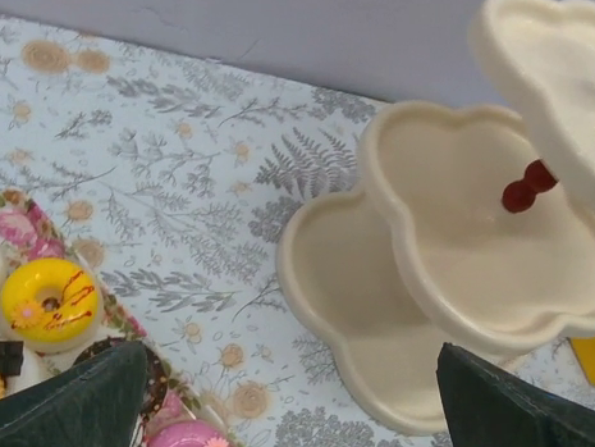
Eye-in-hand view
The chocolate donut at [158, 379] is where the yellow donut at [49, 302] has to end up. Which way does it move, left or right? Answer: right
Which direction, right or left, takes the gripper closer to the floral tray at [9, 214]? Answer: left
